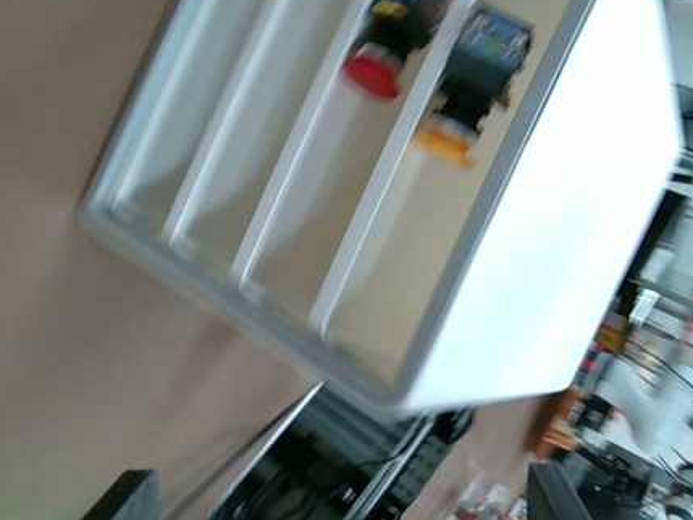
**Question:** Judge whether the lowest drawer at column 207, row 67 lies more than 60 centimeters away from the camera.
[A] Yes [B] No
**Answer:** [B]

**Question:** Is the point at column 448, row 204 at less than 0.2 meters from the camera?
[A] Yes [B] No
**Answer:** [B]

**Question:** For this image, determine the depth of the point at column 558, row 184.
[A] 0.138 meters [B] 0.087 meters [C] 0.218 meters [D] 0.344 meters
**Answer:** [D]

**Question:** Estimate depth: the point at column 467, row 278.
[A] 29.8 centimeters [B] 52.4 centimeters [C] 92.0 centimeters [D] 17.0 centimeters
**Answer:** [A]

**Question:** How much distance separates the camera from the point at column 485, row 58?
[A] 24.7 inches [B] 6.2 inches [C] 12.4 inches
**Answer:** [C]

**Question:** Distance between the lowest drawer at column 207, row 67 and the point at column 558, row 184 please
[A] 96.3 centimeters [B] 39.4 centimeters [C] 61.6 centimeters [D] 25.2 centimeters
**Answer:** [D]

